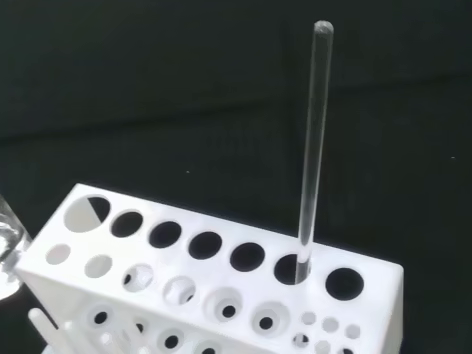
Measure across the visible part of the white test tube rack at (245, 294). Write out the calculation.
Real span: about 23.4 cm
Opposite edges: (17, 269), (402, 269)
Apparent span = 402 - 17 = 385 px
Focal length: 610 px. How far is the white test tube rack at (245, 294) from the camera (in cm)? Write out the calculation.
Distance from the camera = focal length * real span / apparent span = 610 * 23.4 / 385 = 37.1 cm
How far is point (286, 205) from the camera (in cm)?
49.8
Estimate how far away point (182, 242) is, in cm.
37.7
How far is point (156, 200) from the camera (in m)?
0.520
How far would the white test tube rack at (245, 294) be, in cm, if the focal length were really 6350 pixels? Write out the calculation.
Distance from the camera = focal length * real span / apparent span = 6350 * 23.4 / 385 = 385.9 cm
